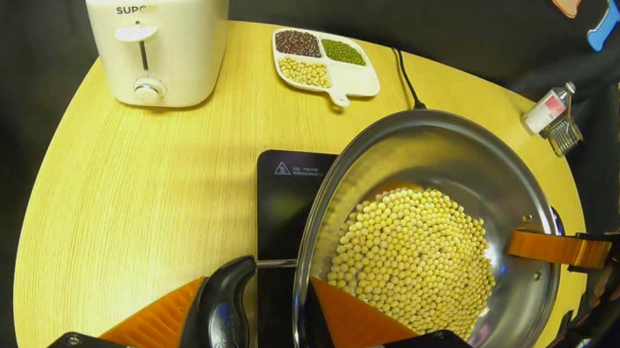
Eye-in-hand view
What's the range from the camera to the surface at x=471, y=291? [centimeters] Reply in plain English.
The estimated depth of the surface at x=471, y=291 from the camera is 19.7 cm.

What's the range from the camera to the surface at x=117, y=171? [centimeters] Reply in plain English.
The estimated depth of the surface at x=117, y=171 from the camera is 20.6 cm.

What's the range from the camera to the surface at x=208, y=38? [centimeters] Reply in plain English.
The estimated depth of the surface at x=208, y=38 from the camera is 20.0 cm.

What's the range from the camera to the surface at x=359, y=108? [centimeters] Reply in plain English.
The estimated depth of the surface at x=359, y=108 from the camera is 35.4 cm.

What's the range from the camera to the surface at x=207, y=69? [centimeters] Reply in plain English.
The estimated depth of the surface at x=207, y=69 from the camera is 23.2 cm.

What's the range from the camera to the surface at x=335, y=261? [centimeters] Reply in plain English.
The estimated depth of the surface at x=335, y=261 from the camera is 17.6 cm.

